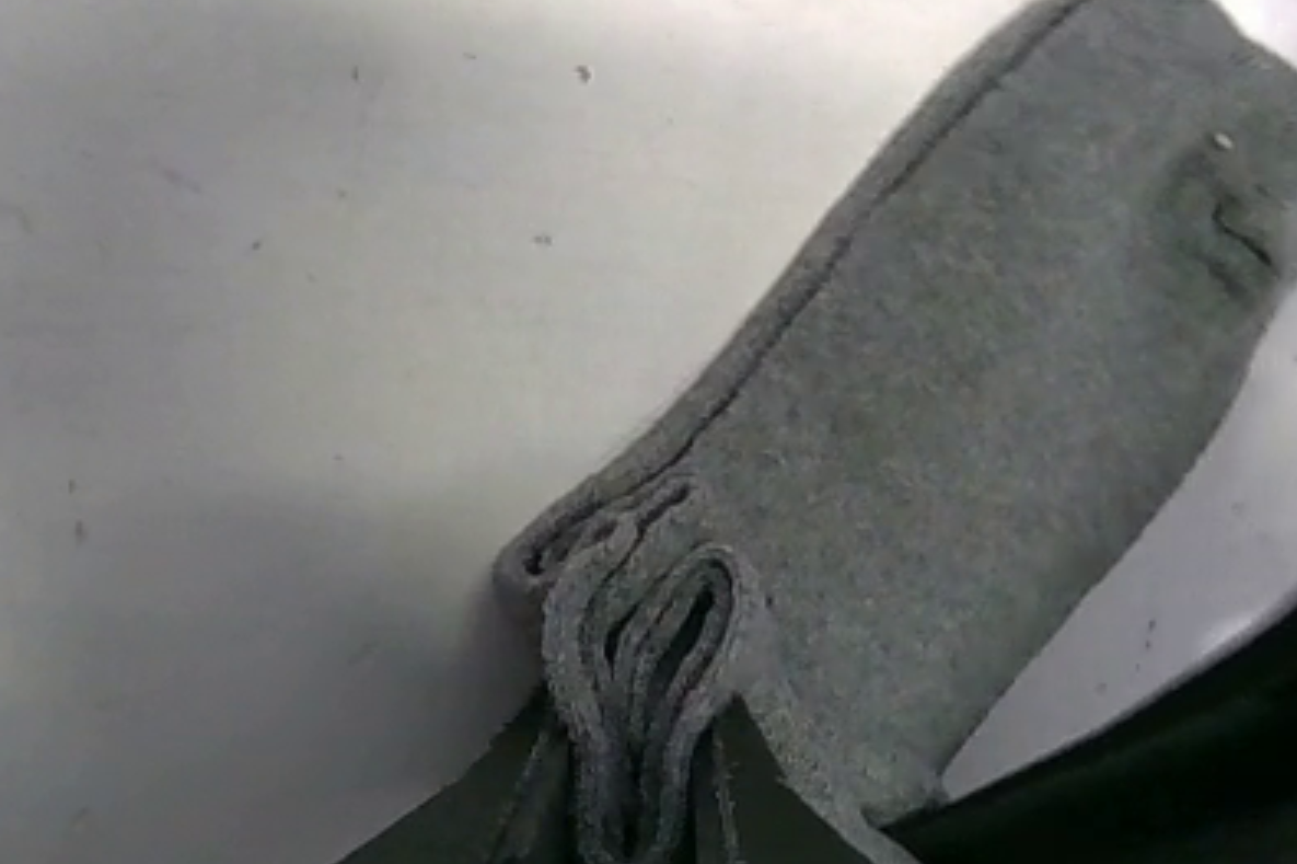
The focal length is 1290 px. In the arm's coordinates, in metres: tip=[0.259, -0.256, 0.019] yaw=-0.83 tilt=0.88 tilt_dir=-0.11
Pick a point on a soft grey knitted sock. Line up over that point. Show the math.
Soft grey knitted sock: at (980, 379)
Spot straight below the gripper: (592, 685)
Gap right in the picture ≈ 0.062 m
Gap up in the picture ≈ 0.030 m
Picture right, in the arm's axes = (cos(yaw), sin(yaw)) = (cos(-0.83), sin(-0.83)) = (0.675, -0.738)
Picture up, in the arm's axes = (-sin(yaw), cos(yaw)) = (0.738, 0.675)
Move = gap right · picture right + gap up · picture up = 0.062 · (0.675, -0.738) + 0.030 · (0.738, 0.675) = (0.064, -0.026) m
Target = tip + move = (0.259, -0.256) + (0.064, -0.026) = (0.323, -0.282) m
Distance to move = √(0.064² + (-0.026)²) = 0.069 m
Lined up before moving (within 0.02 m)? 0.069 ≥ 0.02, so no
